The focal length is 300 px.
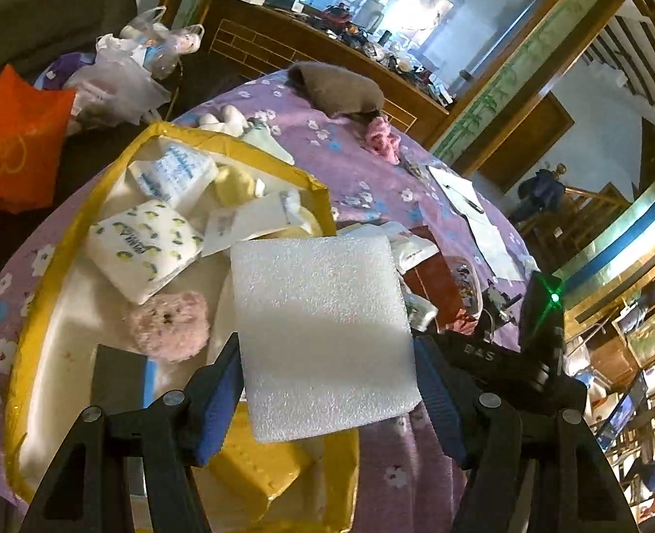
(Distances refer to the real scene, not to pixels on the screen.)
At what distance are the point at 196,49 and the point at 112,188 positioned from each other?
1013 mm

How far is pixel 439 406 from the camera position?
8.4cm

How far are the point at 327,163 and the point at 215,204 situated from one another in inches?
9.20

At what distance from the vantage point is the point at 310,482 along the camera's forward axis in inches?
5.97

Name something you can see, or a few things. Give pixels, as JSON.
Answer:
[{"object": "yellow-rimmed cardboard box", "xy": [59, 260]}]

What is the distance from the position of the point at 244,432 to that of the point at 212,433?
8.3 cm

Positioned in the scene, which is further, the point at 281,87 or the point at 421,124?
the point at 421,124

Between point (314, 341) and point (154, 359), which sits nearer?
point (314, 341)

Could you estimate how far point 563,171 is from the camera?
2.46 meters

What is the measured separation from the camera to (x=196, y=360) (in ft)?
0.54

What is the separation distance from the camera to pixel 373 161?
51.2cm

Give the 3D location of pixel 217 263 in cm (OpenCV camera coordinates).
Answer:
(-8.0, -0.3, 21.1)

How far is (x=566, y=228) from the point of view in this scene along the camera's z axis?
2.84m

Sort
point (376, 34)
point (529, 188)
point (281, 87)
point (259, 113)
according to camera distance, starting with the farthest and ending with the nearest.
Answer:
point (529, 188)
point (376, 34)
point (281, 87)
point (259, 113)

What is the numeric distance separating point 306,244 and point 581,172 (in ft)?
16.91

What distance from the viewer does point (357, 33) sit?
961 millimetres

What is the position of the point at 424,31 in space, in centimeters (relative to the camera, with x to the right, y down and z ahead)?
(42.5, -104.3, 99.2)

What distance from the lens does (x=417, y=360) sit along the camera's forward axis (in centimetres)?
11.0
